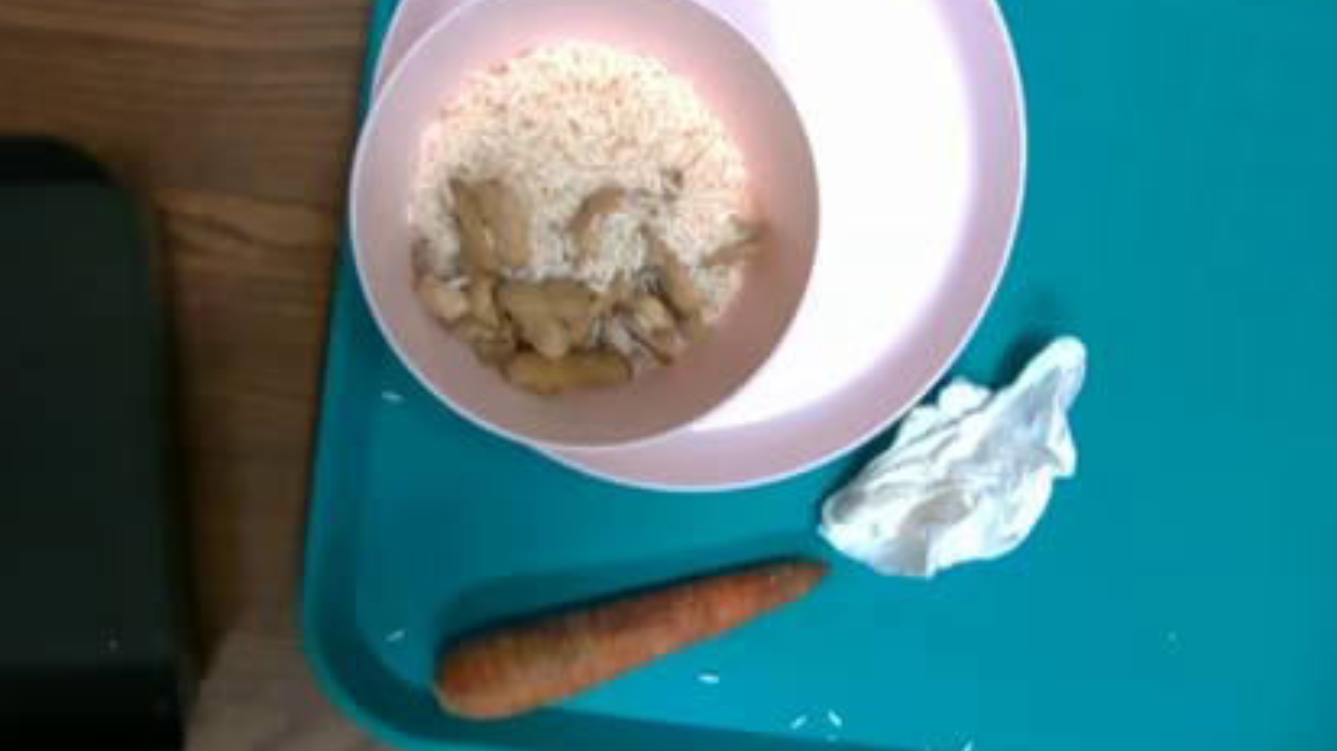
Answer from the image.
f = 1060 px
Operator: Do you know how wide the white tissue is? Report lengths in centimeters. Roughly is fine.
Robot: 5 cm
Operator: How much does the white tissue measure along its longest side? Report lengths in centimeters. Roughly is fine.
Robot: 9 cm
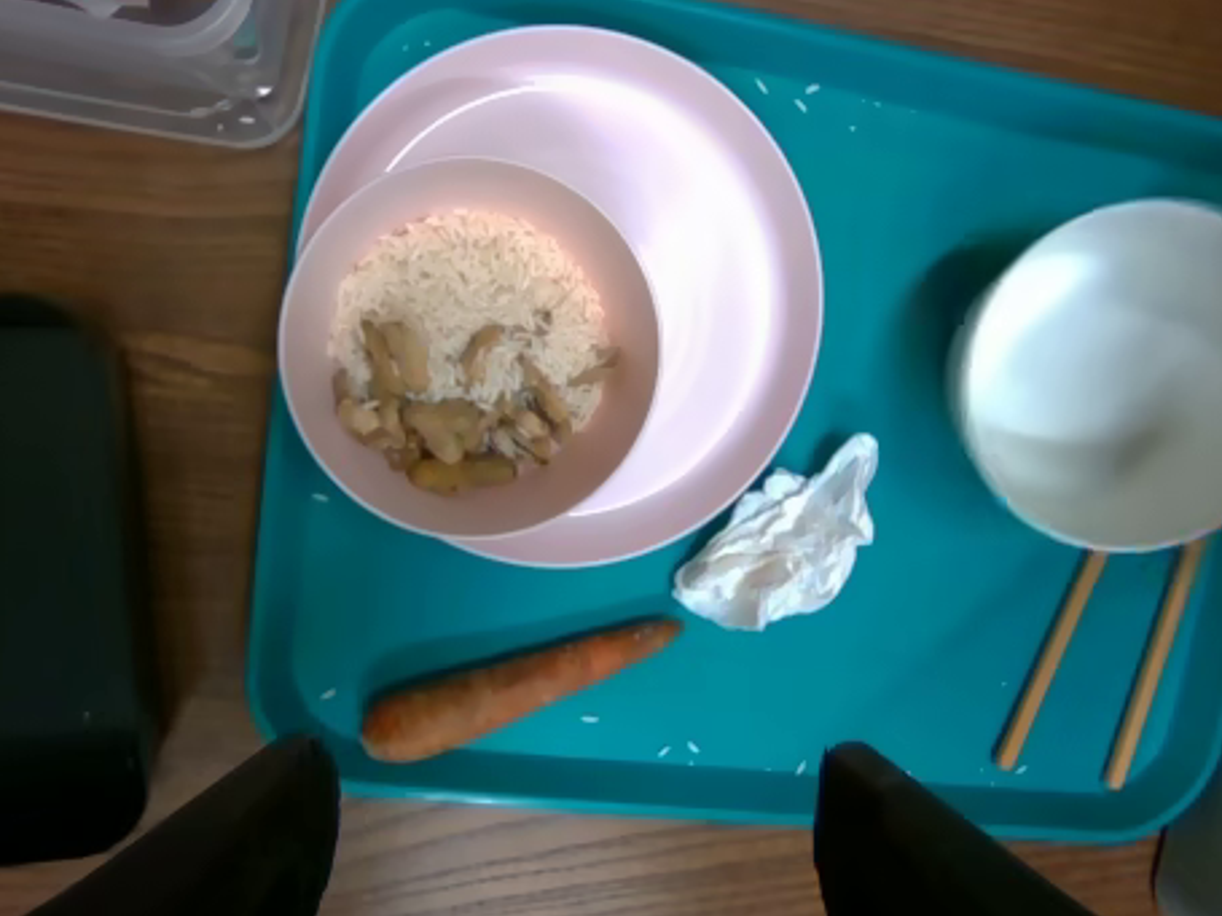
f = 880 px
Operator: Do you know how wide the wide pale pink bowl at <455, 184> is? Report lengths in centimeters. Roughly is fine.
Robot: 12 cm
